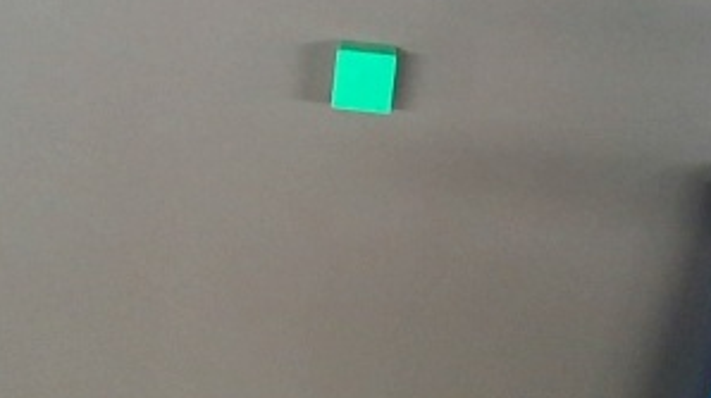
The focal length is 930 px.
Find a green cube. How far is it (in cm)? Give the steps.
Pixel: (363, 67)
Edge pixels: (361, 110), (368, 46)
Size in pixels = √((368 − 361)² + (110 − 46)²) = 64 px
True size ≈ 3.8 cm
Depth = focal length × true size / size in pixels = 930 × 3.8 / 64 = 55.2 cm
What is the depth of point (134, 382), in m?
0.640
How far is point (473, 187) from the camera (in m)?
0.587
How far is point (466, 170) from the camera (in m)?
0.584
